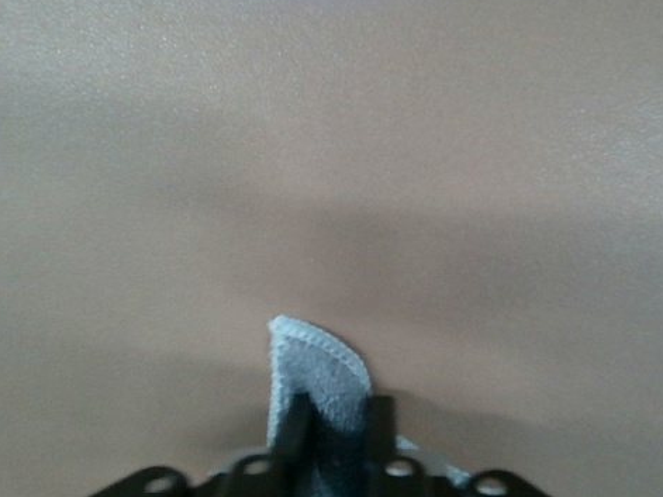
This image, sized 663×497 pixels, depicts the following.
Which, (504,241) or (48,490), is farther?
(48,490)

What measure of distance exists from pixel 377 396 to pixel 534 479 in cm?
5.7

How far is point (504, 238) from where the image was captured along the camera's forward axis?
0.151 metres

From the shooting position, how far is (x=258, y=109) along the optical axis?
148 millimetres

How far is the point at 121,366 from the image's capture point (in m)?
0.163

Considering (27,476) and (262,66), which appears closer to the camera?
(262,66)

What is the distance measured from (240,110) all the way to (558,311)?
0.106 metres

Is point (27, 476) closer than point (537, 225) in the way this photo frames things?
No

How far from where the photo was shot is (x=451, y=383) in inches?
6.25

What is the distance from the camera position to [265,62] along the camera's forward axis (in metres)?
0.146

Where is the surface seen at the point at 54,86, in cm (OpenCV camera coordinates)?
(-7.3, -4.3, 15.0)

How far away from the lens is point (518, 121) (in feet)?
0.475

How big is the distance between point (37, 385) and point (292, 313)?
0.076m

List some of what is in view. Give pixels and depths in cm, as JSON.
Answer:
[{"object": "towel", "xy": [316, 370], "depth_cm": 15.6}]

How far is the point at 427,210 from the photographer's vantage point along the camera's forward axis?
15.0 cm

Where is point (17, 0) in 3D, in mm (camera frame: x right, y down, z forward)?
(-81, -65, 147)

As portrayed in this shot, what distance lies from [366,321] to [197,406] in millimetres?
55

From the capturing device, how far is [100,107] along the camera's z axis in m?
0.150
